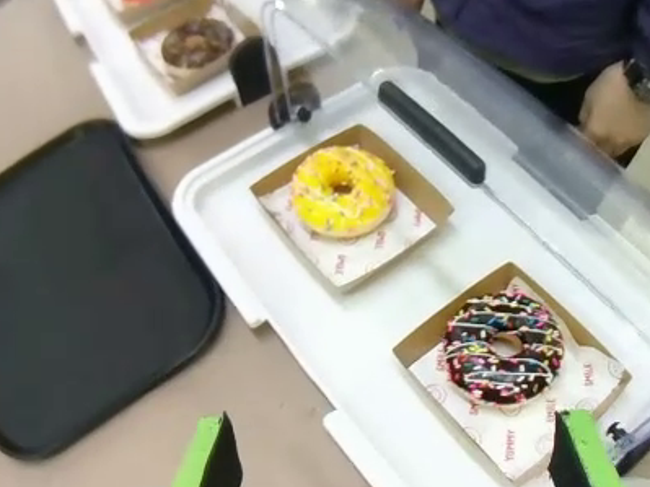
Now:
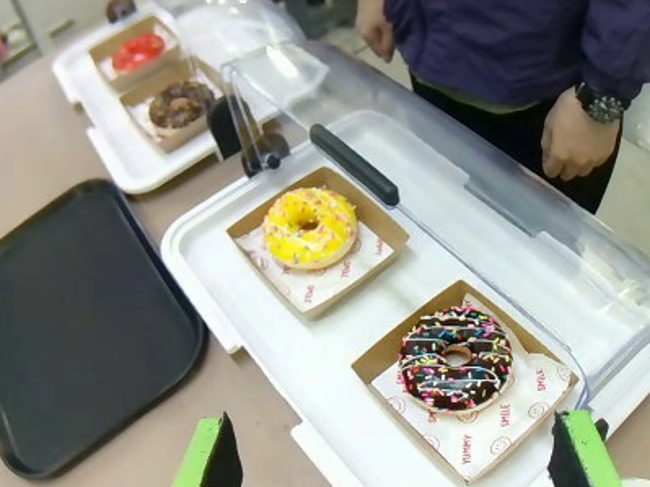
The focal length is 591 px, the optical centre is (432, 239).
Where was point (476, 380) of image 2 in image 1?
[529, 373]
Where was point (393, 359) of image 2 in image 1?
[433, 343]
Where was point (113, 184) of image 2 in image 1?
[117, 127]
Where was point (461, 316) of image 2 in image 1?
[513, 303]
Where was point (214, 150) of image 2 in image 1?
[233, 95]
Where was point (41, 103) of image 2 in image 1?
[38, 33]
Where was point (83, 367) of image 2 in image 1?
[81, 332]
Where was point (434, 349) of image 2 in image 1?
[483, 336]
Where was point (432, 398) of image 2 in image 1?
[480, 390]
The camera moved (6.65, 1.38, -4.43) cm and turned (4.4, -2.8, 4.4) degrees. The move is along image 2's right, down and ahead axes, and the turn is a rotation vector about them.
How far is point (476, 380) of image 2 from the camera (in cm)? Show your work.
Same point in image 1: (529, 373)
Lens distortion: small
Corrected for the turn = (529, 373) rotated by (-4.4, 2.8, -4.4) degrees = (573, 414)
Shift in x = 573 - 476 = 97 px
Pixels from centre = 573 - 432 = 141 px
Depth = (focal length · move right - pixels from centre · move ahead) / shift = (591 · 6.65 - 141 · (-4.43)) / 97 = (3930.15 - (-624.63)) / 97 = 4554.78 / 97 = 47.0 cm
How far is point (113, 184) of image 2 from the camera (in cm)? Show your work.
Same point in image 1: (117, 127)
Lens distortion: too large to triangulate
Depth by eye ≈ 66.8 cm
